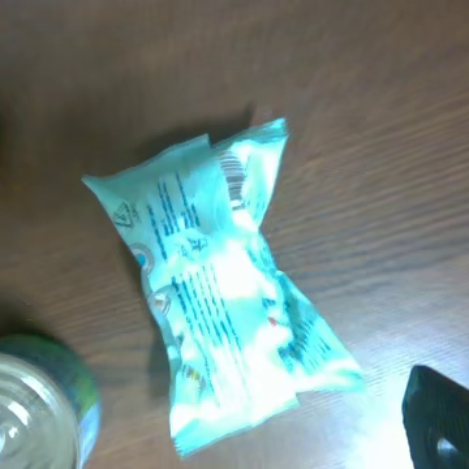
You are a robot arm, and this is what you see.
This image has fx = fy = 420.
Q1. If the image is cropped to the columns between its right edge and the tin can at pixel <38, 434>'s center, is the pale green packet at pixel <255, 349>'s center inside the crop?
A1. yes

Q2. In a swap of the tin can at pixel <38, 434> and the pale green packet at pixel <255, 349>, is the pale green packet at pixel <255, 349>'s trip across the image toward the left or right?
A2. left

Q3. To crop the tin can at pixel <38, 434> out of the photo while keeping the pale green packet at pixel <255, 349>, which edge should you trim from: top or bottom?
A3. bottom

